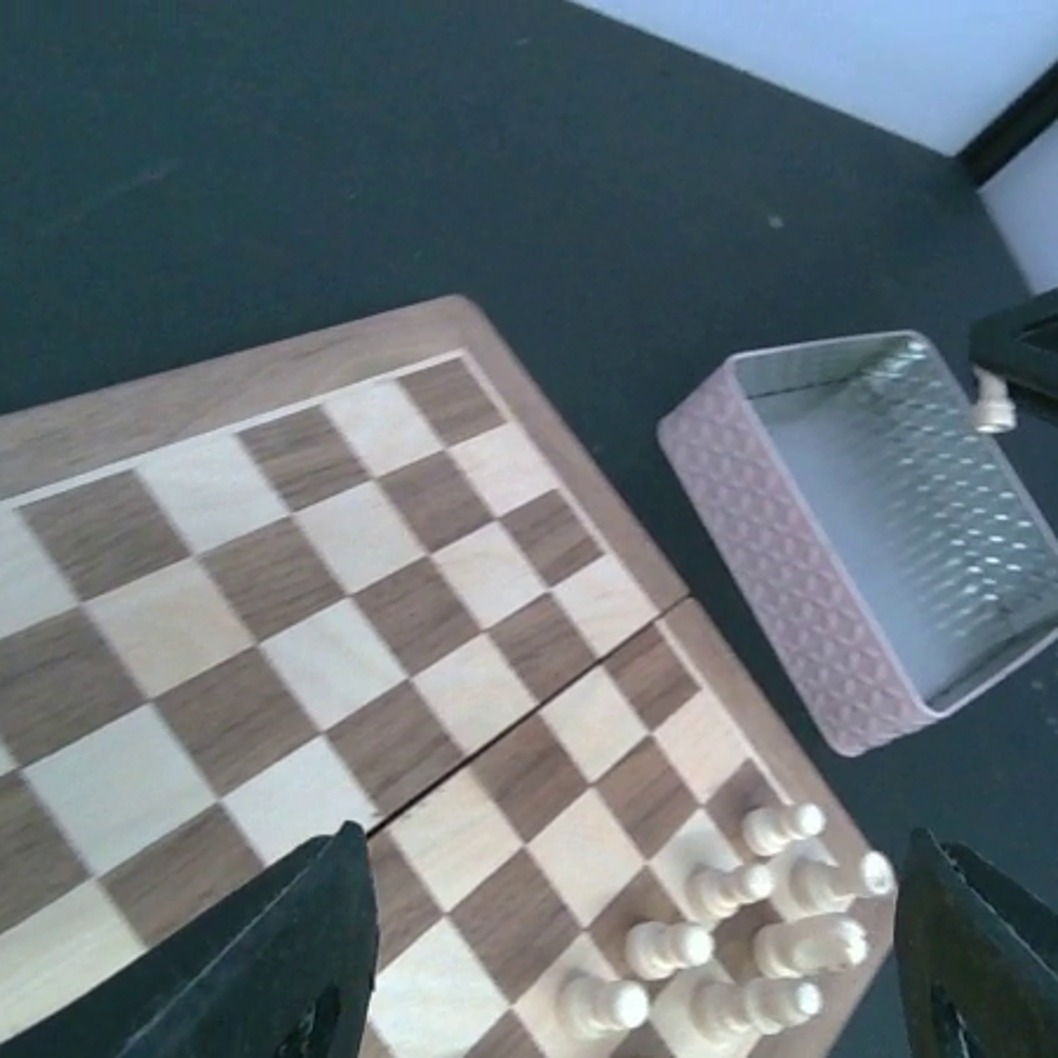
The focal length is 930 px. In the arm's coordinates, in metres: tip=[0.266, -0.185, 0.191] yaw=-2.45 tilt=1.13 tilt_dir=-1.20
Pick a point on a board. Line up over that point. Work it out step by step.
Board: pixel (210, 612)
Where the gripper would land: (252, 1040)
Error right in the image ≈ -0.034 m
Error up in the image ≈ 0.100 m
Image right, in the arm's axes = (cos(yaw), sin(yaw)) = (cos(-2.45), sin(-2.45)) = (-0.770, -0.638)
Image up, in the arm's axes = (-sin(yaw), cos(yaw)) = (0.638, -0.770)
Move = error right × image right + error up × image up = -0.034 × (-0.770, -0.638) + 0.100 × (0.638, -0.770) = (0.090, -0.055) m
Target = tip + move = (0.266, -0.185) + (0.090, -0.055) = (0.356, -0.240) m
Distance to move = √(0.090² + (-0.055)²) = 0.105 m
Already lined up (within 0.02 m)? 0.105 ≥ 0.02, so no
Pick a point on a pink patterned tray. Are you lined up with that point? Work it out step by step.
Pink patterned tray: pixel (894, 558)
Where the gripper would land: (252, 1040)
Error right in the image ≈ 0.266 m
Error up in the image ≈ 0.241 m
Image right, in the arm's axes = (cos(yaw), sin(yaw)) = (cos(-2.45), sin(-2.45)) = (-0.770, -0.638)
Image up, in the arm's axes = (-sin(yaw), cos(yaw)) = (0.638, -0.770)
Move = error right × image right + error up × image up = 0.266 × (-0.770, -0.638) + 0.241 × (0.638, -0.770) = (-0.051, -0.355) m
Target = tip + move = (0.266, -0.185) + (-0.051, -0.355) = (0.215, -0.540) m
Distance to move = √((-0.051)² + (-0.355)²) = 0.359 m
Lined up (within 0.02 m)? 0.359 ≥ 0.02, so no
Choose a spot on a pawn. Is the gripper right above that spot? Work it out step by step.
Pawn: pixel (774, 828)
Where the gripper would land: (252, 1040)
Error right in the image ≈ 0.147 m
Error up in the image ≈ 0.073 m
Image right, in the arm's axes = (cos(yaw), sin(yaw)) = (cos(-2.45), sin(-2.45)) = (-0.770, -0.638)
Image up, in the arm's axes = (-sin(yaw), cos(yaw)) = (0.638, -0.770)
Move = error right × image right + error up × image up = 0.147 × (-0.770, -0.638) + 0.073 × (0.638, -0.770) = (-0.067, -0.150) m
Target = tip + move = (0.266, -0.185) + (-0.067, -0.150) = (0.199, -0.335) m
Distance to move = √((-0.067)² + (-0.150)²) = 0.164 m
Lined up (within 0.02 m)? 0.164 ≥ 0.02, so no
